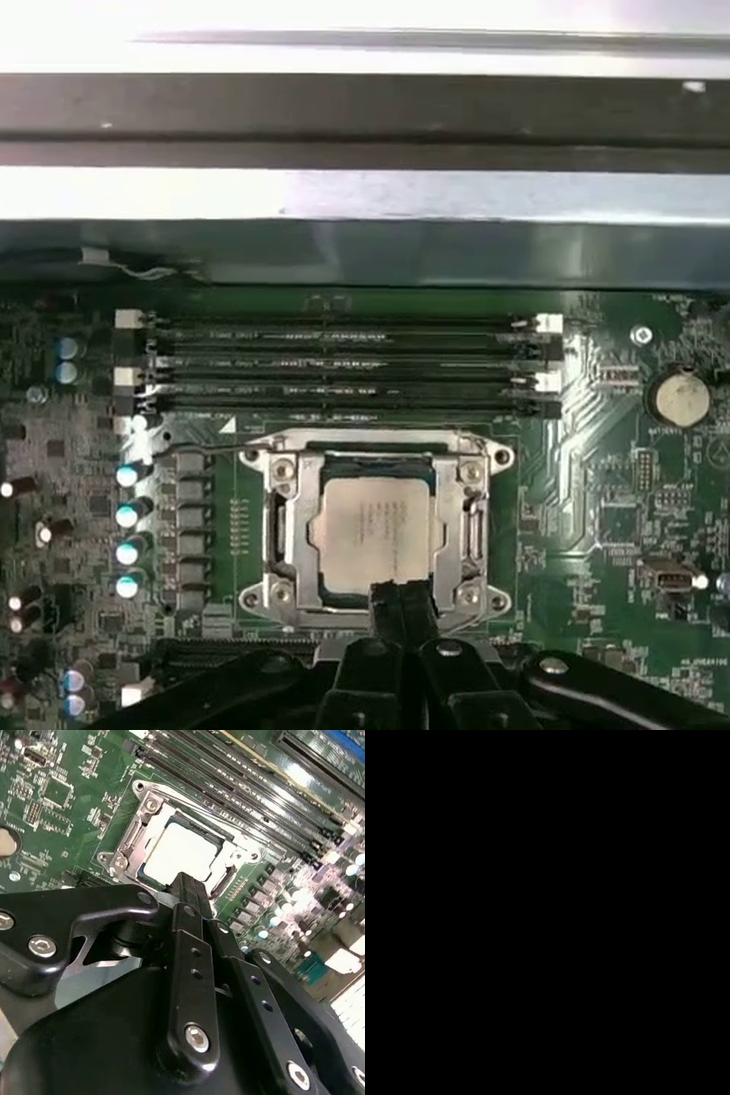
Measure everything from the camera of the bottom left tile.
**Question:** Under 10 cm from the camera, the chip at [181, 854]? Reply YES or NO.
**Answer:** NO

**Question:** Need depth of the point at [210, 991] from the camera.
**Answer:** ~7.9 cm

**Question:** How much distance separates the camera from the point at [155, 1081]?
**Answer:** ~5.8 cm

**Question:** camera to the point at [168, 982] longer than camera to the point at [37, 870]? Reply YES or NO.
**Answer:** NO

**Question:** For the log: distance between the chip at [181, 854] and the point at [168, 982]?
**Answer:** ~14.3 cm

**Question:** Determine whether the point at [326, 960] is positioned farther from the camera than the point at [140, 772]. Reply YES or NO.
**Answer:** YES

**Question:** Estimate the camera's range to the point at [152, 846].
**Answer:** ~20.7 cm

